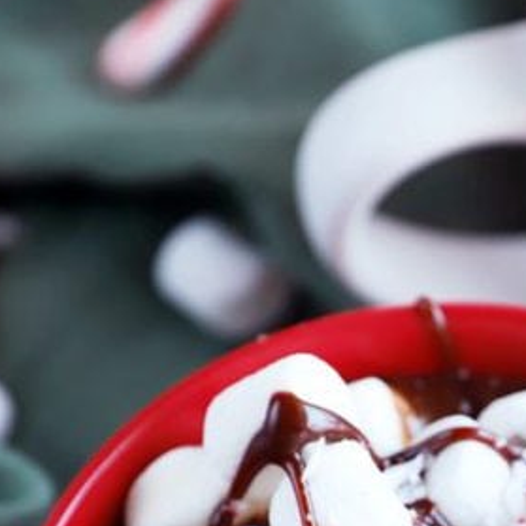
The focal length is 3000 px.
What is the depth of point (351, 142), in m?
0.414
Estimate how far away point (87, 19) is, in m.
0.502
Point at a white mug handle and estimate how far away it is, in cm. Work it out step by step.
Pixel: (419, 136)
Endpoints: (362, 295), (513, 23)
Size in pixels = √((513 - 362)² + (295 - 23)²) = 311 px
Actual size ≈ 4.3 cm
Depth = focal length × actual size / size in pixels = 3000 × 4.3 / 311 = 41.5 cm
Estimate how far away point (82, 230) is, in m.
0.485
